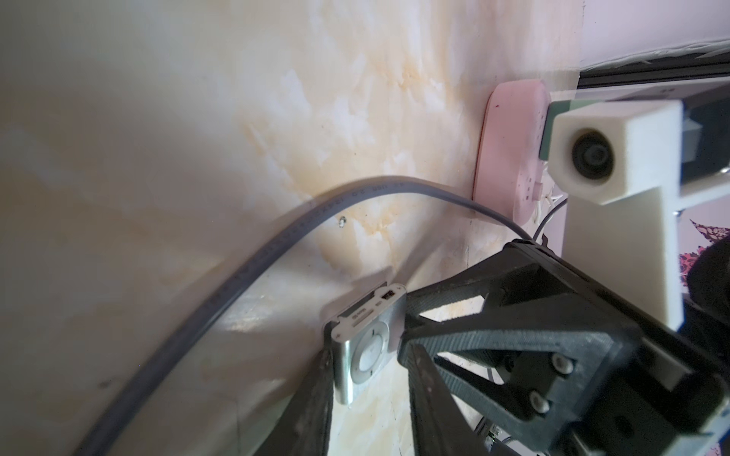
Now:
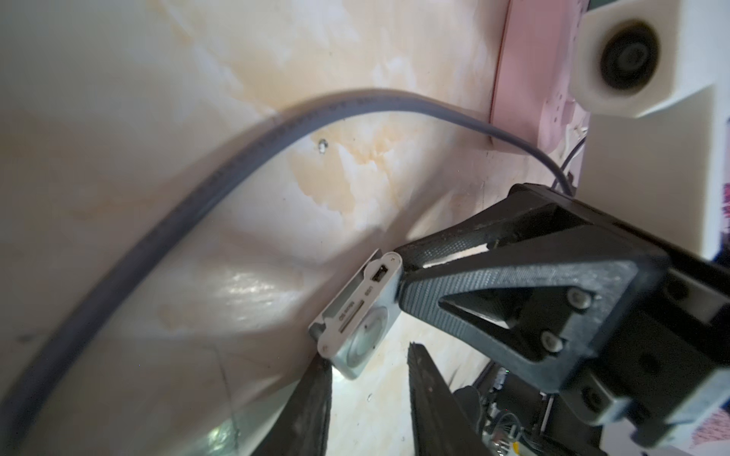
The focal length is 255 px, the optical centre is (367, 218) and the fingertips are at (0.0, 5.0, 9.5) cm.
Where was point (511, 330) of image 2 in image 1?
[501, 387]
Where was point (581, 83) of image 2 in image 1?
[557, 168]
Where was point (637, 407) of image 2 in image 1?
out of view
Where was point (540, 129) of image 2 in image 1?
[514, 206]
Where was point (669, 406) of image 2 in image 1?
out of view
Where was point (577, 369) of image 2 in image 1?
[563, 430]
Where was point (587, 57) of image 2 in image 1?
[560, 150]
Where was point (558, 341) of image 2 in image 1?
[545, 402]
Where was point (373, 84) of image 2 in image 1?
[383, 173]
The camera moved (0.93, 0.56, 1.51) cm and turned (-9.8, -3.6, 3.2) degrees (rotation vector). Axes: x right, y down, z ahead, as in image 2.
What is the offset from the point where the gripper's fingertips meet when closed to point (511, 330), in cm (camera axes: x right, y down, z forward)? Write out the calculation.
In image 1: (501, 387)
Lens distortion: small
With the camera's turn undone = (501, 387) rotated by (9.8, 3.6, -3.2) degrees = (517, 327)
Parallax in x = 517 − 511 = 6 px, too small to triangulate
Estimated depth ≈ 11.1 cm
Right of the camera ≈ 6.2 cm
Down from the camera ≈ 4.6 cm
From the fingertips = (right, down, depth) − fingertips = (6.2, 4.6, 11.1) − (0.0, 5.0, 9.5) = (6.2, -0.4, 1.6) cm
Between the fingers? no
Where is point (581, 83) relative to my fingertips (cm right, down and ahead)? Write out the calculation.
In image 1: (557, 168)
Lens distortion: small, but non-square pixels can throw off triangulation
Estimated depth ≈ 9.8 cm
Right of the camera ≈ 8.2 cm
Down from the camera ≈ -4.9 cm
From the fingertips = (right, down, depth) − fingertips = (8.2, -4.9, 9.8) − (0.0, 5.0, 9.5) = (8.2, -9.9, 0.3) cm
Between the fingers? no
